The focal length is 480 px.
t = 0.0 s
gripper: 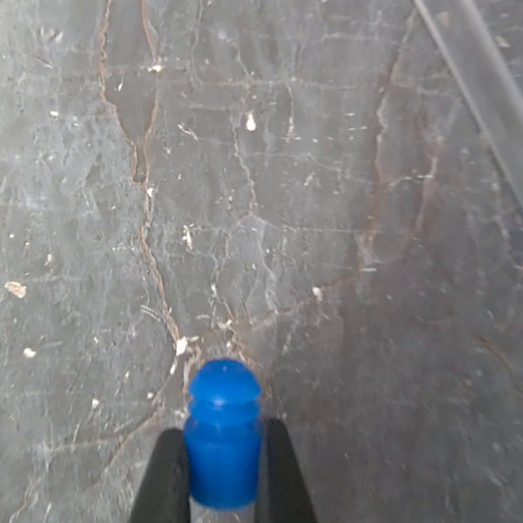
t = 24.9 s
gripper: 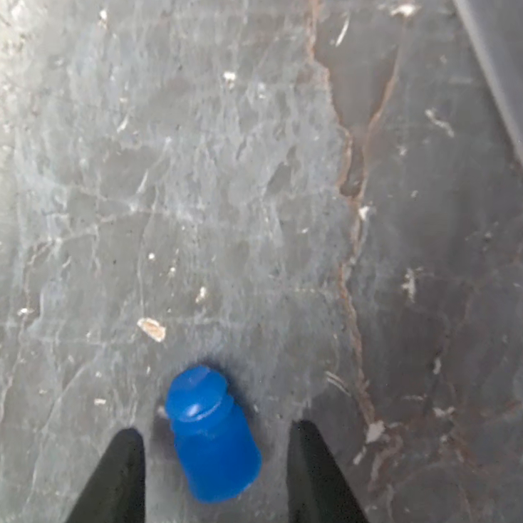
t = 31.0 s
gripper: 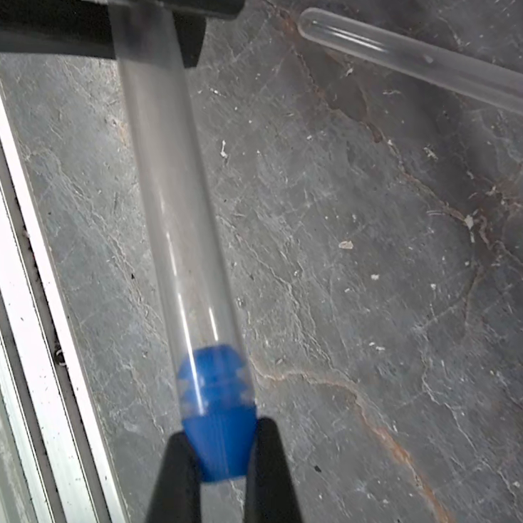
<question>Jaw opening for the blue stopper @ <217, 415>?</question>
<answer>0.5 inches.</answer>
